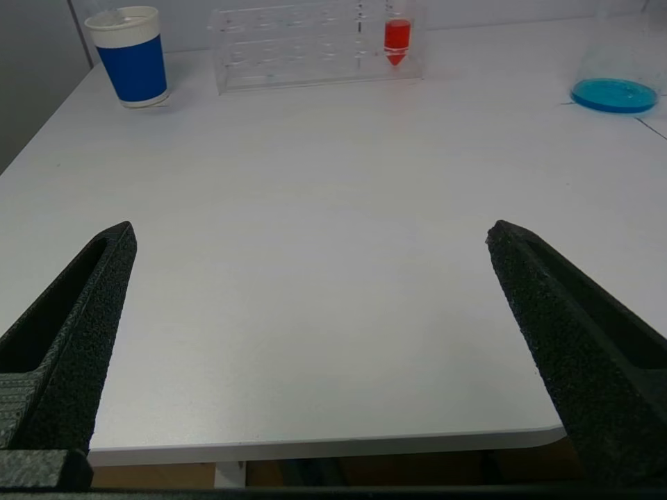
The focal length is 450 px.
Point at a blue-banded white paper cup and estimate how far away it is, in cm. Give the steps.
Position in the image: (126, 39)
Edge pixels: (105, 65), (161, 49)
Apparent size = √((161 - 105)² + (65 - 49)²) = 58 px
Physical size ≈ 6.5 cm
Depth = focal length · physical size / apparent size = 450 · 6.5 / 58 = 50.4 cm
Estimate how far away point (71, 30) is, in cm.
70.1
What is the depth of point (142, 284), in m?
0.30
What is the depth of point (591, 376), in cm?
7.9
